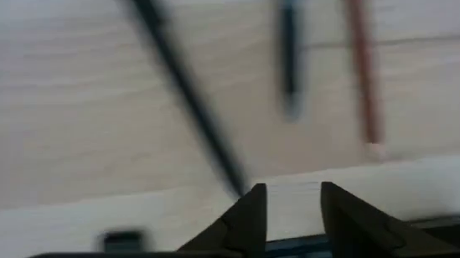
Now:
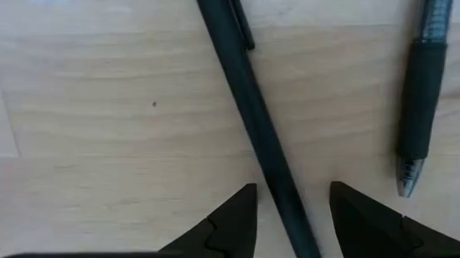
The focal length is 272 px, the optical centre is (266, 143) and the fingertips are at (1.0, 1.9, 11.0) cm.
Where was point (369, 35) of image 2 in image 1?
[251, 8]
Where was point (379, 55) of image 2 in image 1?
[259, 21]
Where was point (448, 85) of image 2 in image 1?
[311, 39]
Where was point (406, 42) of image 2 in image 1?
[277, 10]
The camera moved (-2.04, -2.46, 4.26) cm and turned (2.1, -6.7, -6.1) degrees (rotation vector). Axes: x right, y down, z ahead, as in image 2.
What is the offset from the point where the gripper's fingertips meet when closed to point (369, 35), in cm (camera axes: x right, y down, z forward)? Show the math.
Same point in image 1: (251, 8)
Lens distortion: small
Without the rotation = (251, 8) rotated by (-2.1, 6.7, 6.1) degrees = (296, 21)
Parallax in x = 296 − 369 = -73 px
Pixels from centre = 296 − 266 = 30 px
Depth = (focal length × move right − pixels from centre × move ahead) / parallax = (272 × (-2.04) − 30 × 4.26) / (-73) = (-554.88 − 127.8) / (-73) = -682.68 / (-73) = 9.4 cm
Right of the camera = (x − centre x) × depth / focal length = (369 − 266) × 9.4 / 272 = 3.6 cm
Down from the camera = (y − centre y) × depth / focal length = (35 − 143) × 9.4 / 272 = -3.7 cm
Offset = (right, down, depth) − fingertips = (3.6, -3.7, 9.4) − (1.0, 1.9, 11.0) = (2.6, -5.6, -1.6) cm
Between the fingers? no
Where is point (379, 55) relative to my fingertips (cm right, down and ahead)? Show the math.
Same point in image 1: (259, 21)
Lens distortion: small
Without the rotation = (259, 21) rotated by (-2.1, 6.7, 6.1) degrees = (303, 34)
Parallax in x = 303 − 379 = -76 px
Pixels from centre = 303 − 266 = 37 px
Depth = (focal length × move right − pixels from centre × move ahead) / parallax = (272 × (-2.04) − 37 × 4.26) / (-76) = (-554.88 − 157.62) / (-76) = -712.5 / (-76) = 9.4 cm
Right of the camera = (x − centre x) × depth / focal length = (379 − 266) × 9.4 / 272 = 3.9 cm
Down from the camera = (y − centre y) × depth / focal length = (55 − 143) × 9.4 / 272 = -3.0 cm
Offset = (right, down, depth) − fingertips = (3.9, -3.0, 9.4) − (1.0, 1.9, 11.0) = (2.9, -4.9, -1.6) cm
Between the fingers? no
